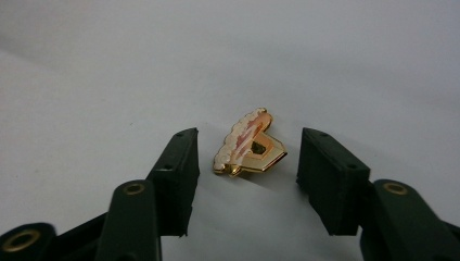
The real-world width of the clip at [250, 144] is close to 1.1 in.
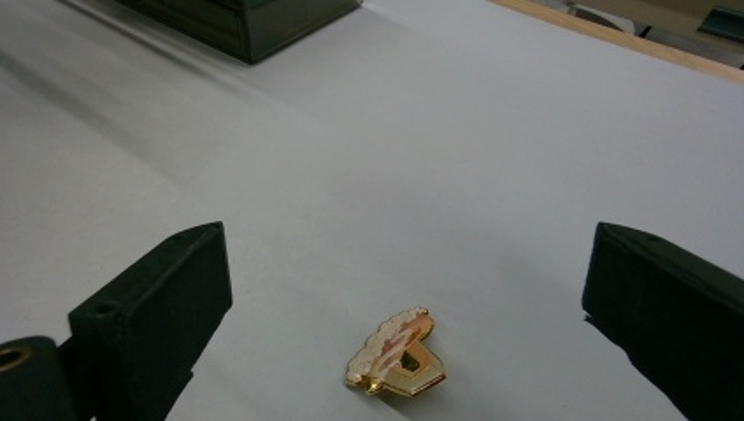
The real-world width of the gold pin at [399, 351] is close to 1.2 in.
